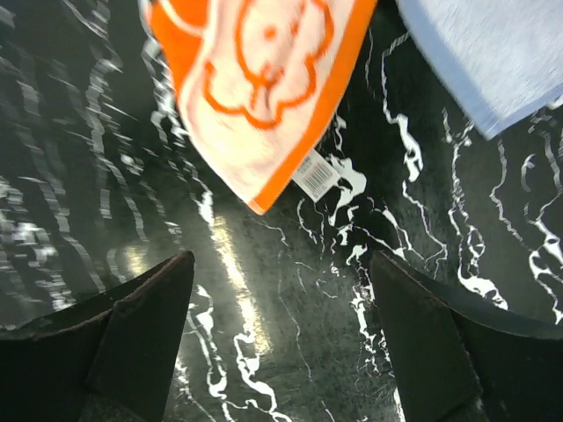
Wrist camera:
depth to the point at (x=352, y=361): 12 inches
the point at (x=257, y=330) depth (from camera): 13 inches
distance from camera to the point at (x=423, y=18): 10 inches
depth at the point at (x=472, y=94): 10 inches
farther from camera (the point at (x=174, y=265) vs the point at (x=282, y=42)): the point at (x=282, y=42)
